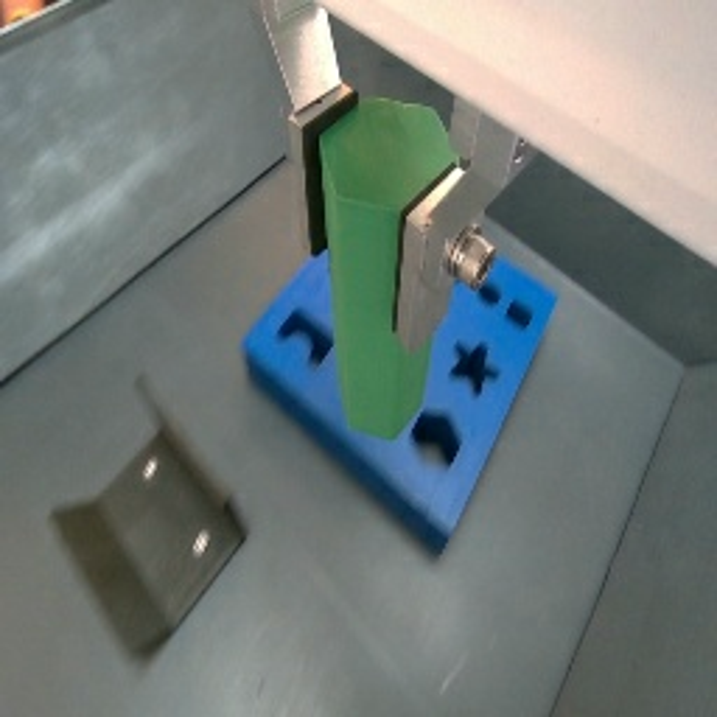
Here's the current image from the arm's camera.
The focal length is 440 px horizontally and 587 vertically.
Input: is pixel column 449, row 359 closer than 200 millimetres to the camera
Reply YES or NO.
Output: NO.
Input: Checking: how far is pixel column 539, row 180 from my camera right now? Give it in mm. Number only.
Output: 498
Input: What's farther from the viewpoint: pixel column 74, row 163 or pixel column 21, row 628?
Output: pixel column 74, row 163
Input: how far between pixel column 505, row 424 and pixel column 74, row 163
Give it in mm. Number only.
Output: 503
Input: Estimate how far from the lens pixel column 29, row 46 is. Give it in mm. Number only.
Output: 449
